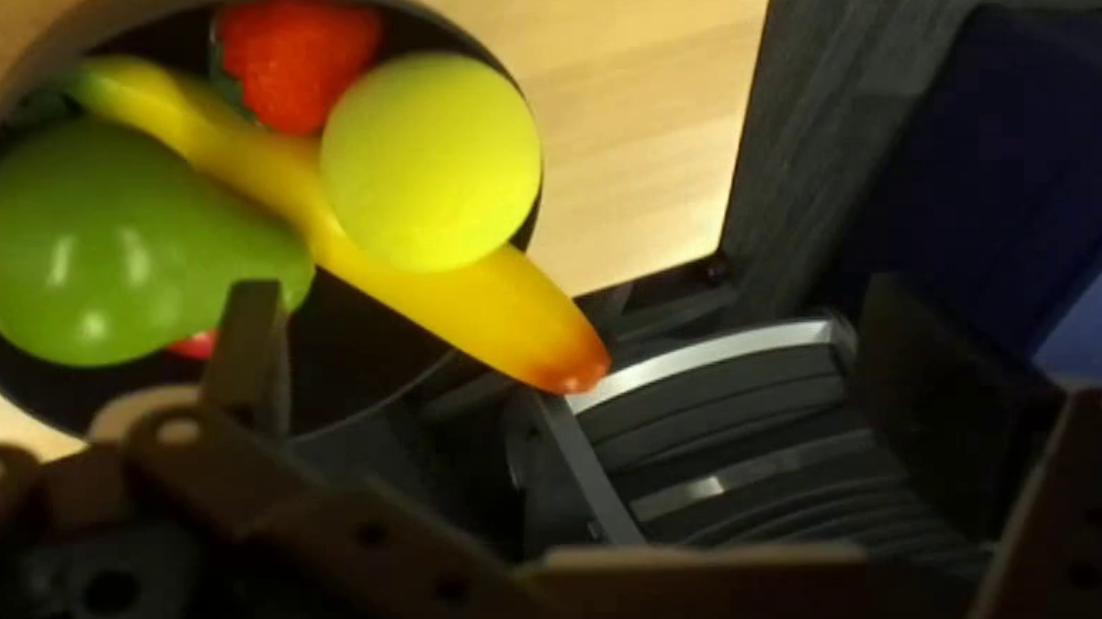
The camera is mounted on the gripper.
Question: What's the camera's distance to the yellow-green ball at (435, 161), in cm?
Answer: Its depth is about 28.0 centimetres.

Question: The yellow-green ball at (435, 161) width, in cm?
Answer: 6.2 centimetres or so.

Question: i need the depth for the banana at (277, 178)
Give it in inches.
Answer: The banana at (277, 178) sits about 12.0 inches away.

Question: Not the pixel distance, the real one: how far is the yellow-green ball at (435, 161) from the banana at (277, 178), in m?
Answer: Roughly 0.052 metres in a straight line.

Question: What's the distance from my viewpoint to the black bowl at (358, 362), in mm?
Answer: Roughly 346 millimetres from the viewpoint.

